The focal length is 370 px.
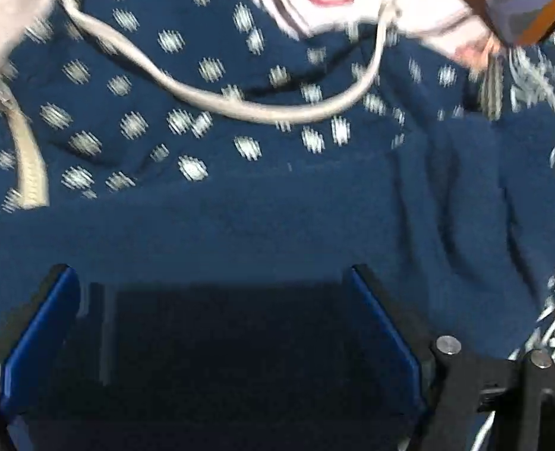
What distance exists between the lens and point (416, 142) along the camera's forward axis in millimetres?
165

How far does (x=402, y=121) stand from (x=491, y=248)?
7.6 centimetres

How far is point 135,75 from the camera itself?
0.484 ft

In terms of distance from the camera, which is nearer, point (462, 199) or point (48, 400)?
point (48, 400)

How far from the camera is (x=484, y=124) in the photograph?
161 mm

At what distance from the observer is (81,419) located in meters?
0.12

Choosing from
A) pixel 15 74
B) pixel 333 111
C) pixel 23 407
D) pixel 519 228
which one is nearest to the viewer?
pixel 23 407

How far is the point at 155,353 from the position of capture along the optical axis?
129 mm

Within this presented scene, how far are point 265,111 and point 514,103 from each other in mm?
134

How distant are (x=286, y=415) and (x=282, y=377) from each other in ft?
0.05

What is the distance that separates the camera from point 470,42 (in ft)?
0.68

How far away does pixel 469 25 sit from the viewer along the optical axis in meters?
0.22

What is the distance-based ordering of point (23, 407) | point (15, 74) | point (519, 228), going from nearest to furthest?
point (23, 407)
point (15, 74)
point (519, 228)

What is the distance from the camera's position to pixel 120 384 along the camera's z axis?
0.12 meters

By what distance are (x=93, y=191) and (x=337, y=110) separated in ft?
0.40

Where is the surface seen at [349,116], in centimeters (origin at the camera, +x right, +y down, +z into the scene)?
(3.7, -5.2, 17.3)

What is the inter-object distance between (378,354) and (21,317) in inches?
3.65

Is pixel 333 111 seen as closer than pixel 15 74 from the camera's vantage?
No

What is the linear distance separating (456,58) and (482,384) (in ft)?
0.65

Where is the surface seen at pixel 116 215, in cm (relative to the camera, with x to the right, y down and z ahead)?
(-6.8, -0.3, 14.3)

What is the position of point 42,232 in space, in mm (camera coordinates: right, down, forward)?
(-102, 6, 137)

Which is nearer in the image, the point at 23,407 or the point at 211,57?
the point at 23,407

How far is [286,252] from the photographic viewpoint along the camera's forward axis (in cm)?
14.6
